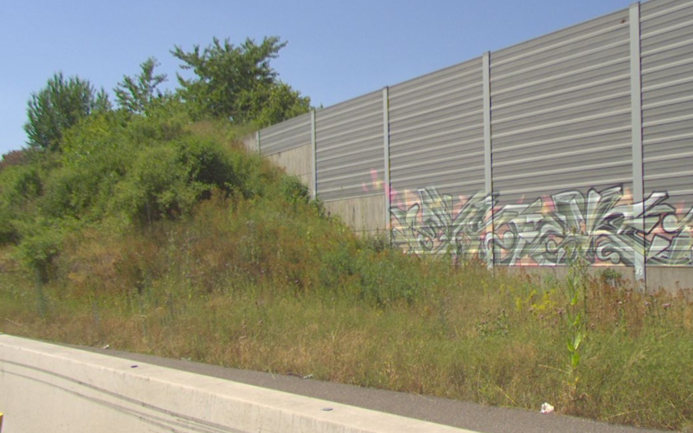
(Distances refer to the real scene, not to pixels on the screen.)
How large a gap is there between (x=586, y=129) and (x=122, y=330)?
9.71 metres

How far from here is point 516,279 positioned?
46.1 ft

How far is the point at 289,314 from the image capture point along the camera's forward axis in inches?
460

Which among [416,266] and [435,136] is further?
[435,136]

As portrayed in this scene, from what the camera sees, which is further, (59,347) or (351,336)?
(59,347)

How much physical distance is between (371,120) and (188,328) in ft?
34.7

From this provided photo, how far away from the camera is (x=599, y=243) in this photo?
43.0 feet

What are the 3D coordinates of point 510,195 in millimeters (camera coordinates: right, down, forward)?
(3803, -470, 15157)

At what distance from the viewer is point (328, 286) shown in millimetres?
14612

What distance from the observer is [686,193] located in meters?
11.6

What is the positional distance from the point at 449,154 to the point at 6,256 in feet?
44.1

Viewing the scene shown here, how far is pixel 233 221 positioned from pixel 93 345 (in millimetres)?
6264

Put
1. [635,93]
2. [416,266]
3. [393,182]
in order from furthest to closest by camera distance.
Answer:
1. [393,182]
2. [416,266]
3. [635,93]

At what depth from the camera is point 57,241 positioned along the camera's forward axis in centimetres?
1872

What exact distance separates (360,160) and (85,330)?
10.2 m

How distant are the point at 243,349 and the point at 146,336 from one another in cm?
238

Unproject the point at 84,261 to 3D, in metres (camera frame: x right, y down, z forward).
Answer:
(-6.51, 1.10, 17.37)

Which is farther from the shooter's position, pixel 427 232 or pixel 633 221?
pixel 427 232

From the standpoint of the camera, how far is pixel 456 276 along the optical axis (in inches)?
534

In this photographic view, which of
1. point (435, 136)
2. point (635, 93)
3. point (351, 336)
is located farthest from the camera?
point (435, 136)

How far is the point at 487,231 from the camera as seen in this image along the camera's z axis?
15.7 meters

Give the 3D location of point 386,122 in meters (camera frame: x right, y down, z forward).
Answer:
(1.16, -2.60, 19.11)

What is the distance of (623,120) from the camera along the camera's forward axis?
41.9ft
